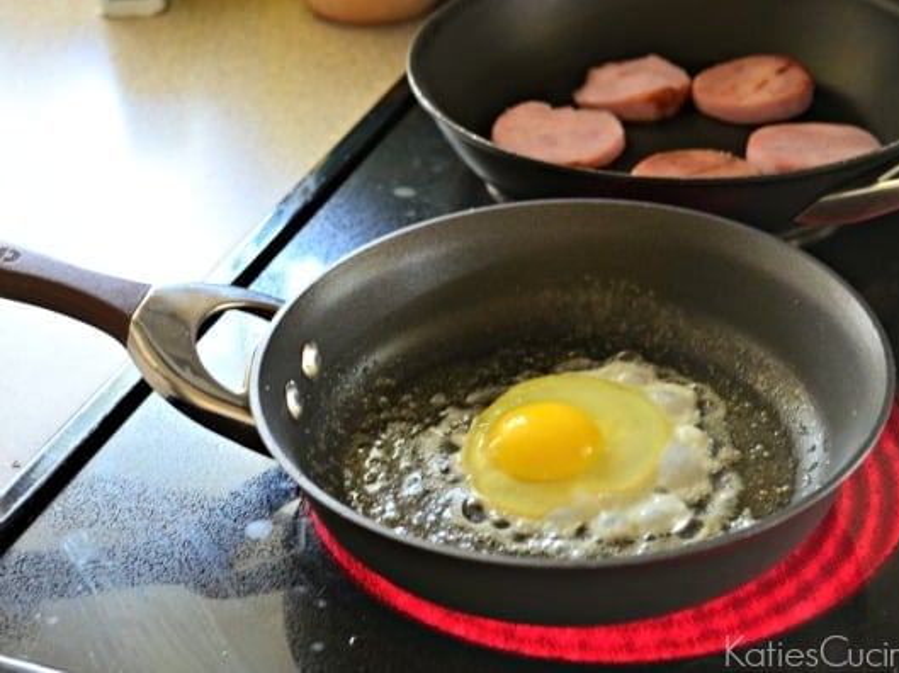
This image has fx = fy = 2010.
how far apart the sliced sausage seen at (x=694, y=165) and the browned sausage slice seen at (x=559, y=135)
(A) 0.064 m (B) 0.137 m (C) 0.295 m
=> (A) 0.064 m
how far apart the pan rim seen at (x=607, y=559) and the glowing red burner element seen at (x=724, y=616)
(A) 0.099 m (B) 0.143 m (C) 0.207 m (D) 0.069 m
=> (D) 0.069 m
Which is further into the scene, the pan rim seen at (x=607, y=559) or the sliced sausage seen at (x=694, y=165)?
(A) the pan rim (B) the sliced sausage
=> (B) the sliced sausage
